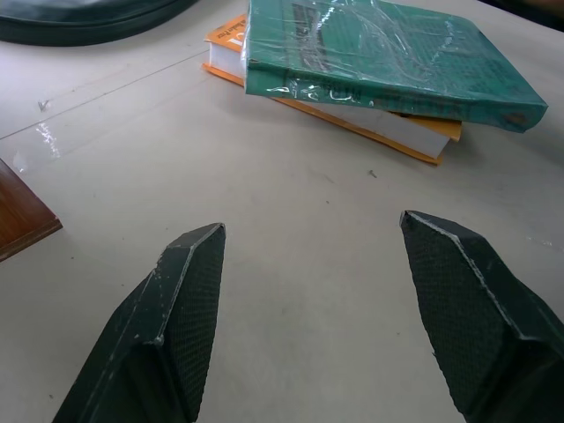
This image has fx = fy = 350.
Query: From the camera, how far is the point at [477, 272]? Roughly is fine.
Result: about 7 cm
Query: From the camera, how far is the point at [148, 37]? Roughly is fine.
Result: about 34 cm
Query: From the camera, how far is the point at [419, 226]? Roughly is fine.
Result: about 9 cm
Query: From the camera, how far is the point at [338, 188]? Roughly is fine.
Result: about 25 cm
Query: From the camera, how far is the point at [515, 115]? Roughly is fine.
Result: about 27 cm
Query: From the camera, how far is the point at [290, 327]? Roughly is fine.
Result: about 17 cm
